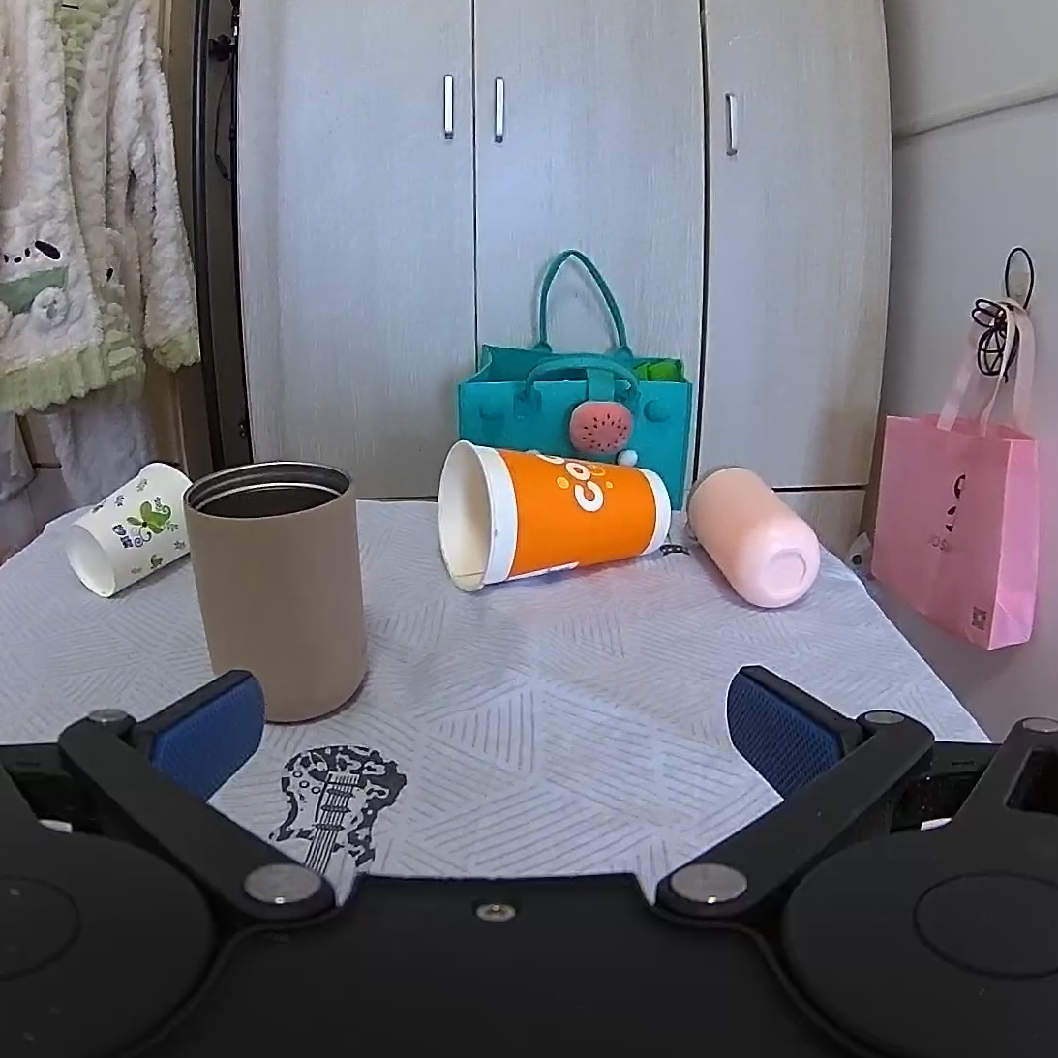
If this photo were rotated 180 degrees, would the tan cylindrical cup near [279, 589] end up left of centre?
No.
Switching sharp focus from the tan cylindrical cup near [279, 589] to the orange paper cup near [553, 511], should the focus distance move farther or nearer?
Farther.
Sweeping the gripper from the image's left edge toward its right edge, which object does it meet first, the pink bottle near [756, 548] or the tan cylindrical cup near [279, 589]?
The tan cylindrical cup.
